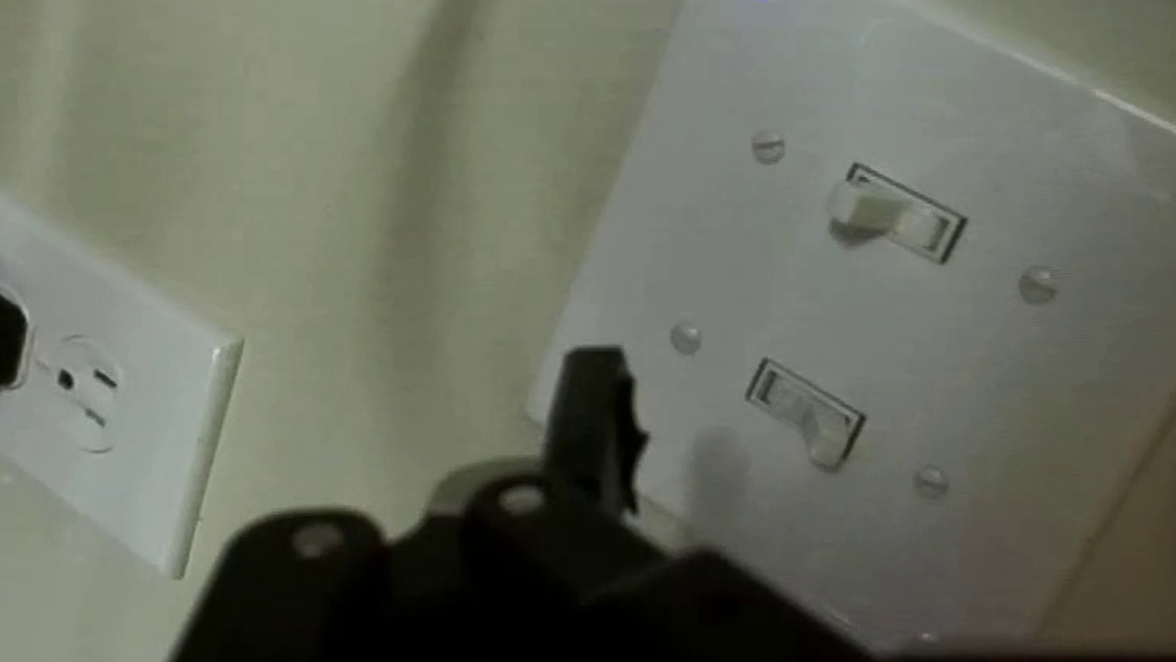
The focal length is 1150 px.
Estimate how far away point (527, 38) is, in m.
0.254
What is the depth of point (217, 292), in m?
0.305
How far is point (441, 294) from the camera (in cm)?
27.6
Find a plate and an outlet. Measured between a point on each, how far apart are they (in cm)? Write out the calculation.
Plate: at (925, 319), depth: about 22.7 cm
Outlet: at (141, 386), depth: about 31.8 cm
Offset in the image plane: about 20.2 cm
Depth offset = 31.8 - 22.7 = 9.1 cm
Total distance = sqrt(offset in the image plane^2 + depth offset^2) = sqrt(20.2^2 + 9.1^2) = 22.2 cm
